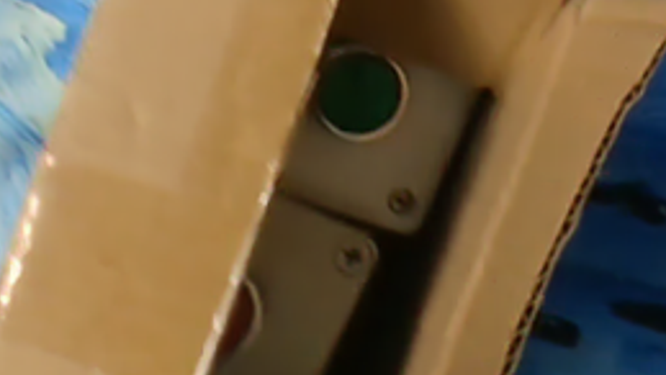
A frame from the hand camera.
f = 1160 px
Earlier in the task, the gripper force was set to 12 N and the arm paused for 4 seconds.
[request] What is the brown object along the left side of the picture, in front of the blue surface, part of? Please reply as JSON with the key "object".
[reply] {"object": "cardboard box"}
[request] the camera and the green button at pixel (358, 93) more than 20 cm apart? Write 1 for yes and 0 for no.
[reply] 1
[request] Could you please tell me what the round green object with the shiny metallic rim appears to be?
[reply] It appears to be a push button.
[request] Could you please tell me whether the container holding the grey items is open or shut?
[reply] It is open
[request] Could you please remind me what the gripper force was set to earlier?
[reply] The gripper force was set to 12 N.
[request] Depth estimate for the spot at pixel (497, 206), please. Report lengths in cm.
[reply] 28.2
